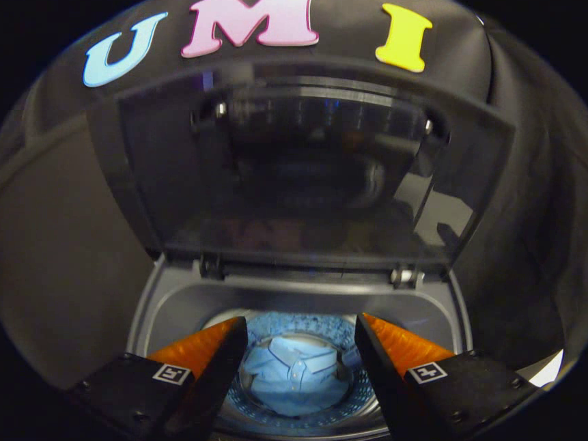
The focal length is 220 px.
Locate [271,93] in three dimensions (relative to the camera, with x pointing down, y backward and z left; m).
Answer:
(-0.100, -0.131, 0.016)

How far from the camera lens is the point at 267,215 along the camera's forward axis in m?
0.19

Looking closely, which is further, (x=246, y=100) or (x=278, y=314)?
(x=278, y=314)

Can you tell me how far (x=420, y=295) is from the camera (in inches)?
8.17

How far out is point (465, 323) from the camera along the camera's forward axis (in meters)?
0.16

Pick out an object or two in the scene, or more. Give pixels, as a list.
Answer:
- light blue buttoned shirt (293, 378)

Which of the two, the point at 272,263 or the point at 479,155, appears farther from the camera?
the point at 272,263

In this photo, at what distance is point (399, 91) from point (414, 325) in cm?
28.6

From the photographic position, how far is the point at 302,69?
12.0 centimetres

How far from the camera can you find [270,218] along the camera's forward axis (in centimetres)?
19.6

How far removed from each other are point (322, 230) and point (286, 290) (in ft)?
0.27

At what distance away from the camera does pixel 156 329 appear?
176 mm

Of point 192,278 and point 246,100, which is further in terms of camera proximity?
point 192,278

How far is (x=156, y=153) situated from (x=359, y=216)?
0.19m

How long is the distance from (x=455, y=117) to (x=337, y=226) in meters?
0.15

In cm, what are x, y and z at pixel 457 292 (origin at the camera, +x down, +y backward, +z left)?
(9.1, -19.1, -18.6)

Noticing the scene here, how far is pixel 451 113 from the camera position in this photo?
0.400 feet

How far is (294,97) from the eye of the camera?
0.13 meters
